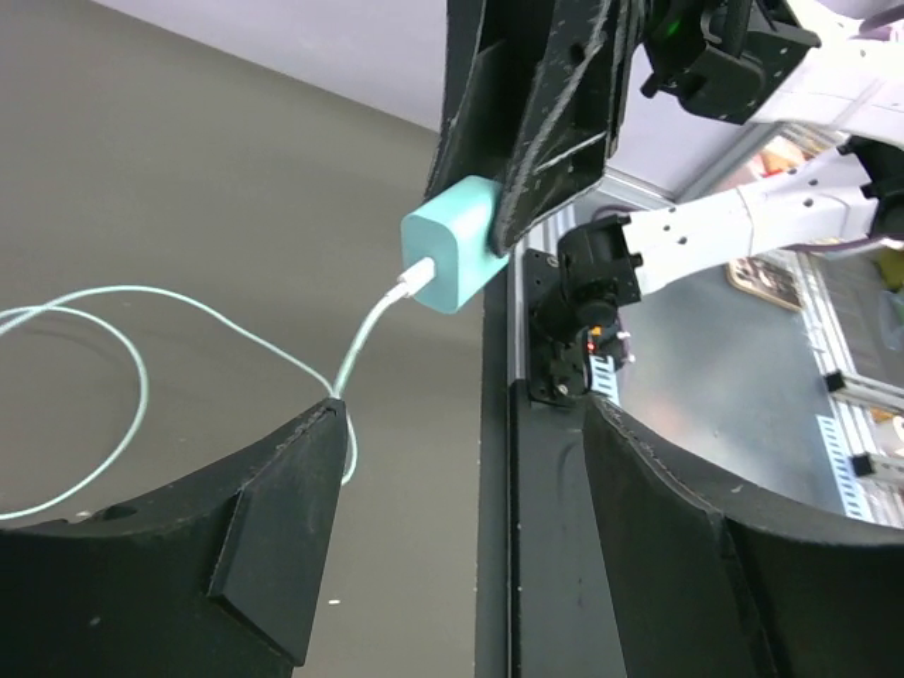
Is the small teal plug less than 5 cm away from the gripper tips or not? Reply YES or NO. NO
